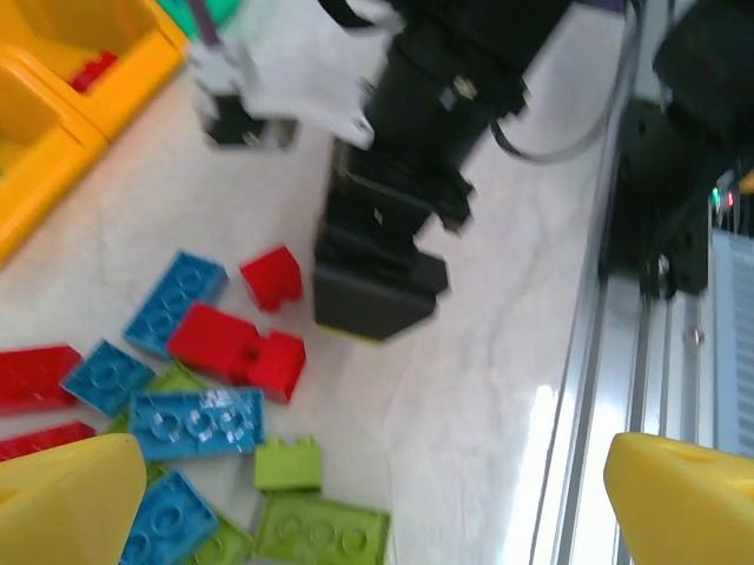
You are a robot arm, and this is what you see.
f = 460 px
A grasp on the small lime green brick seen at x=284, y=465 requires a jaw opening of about 2.1 cm.
